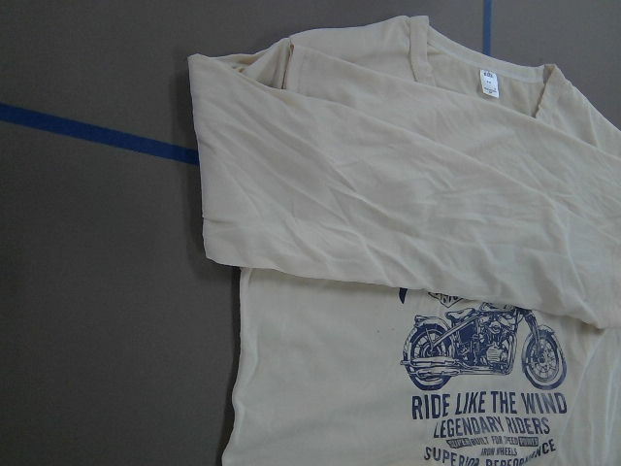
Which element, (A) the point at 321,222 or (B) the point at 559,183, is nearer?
(A) the point at 321,222

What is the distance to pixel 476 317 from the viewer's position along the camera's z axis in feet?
1.224

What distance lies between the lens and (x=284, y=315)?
0.988 feet

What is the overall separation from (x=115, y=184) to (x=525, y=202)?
335 millimetres

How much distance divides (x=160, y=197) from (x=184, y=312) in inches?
2.84

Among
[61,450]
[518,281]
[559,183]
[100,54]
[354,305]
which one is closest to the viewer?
[61,450]

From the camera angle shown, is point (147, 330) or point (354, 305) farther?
point (354, 305)

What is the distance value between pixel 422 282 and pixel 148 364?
20.2 cm

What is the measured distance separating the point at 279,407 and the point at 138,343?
9.8 cm

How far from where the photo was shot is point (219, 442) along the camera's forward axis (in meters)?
0.275

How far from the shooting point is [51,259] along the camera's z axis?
0.820ft

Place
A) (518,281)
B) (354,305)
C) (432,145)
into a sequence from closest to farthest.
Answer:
(354,305)
(432,145)
(518,281)

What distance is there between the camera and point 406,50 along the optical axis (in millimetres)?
379

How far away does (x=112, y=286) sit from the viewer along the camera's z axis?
261 millimetres

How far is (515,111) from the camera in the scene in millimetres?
420

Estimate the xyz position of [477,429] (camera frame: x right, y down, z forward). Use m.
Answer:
(0.131, 0.152, 0.354)

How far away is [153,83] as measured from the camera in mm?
287

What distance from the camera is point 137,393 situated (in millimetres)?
259

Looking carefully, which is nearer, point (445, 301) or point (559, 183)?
point (445, 301)

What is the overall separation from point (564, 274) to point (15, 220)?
424 mm

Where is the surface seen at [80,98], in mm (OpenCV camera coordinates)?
(-137, -81, 267)

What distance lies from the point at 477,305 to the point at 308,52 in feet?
0.792

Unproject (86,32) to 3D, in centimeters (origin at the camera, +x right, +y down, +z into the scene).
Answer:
(-13.6, -12.4, 27.4)
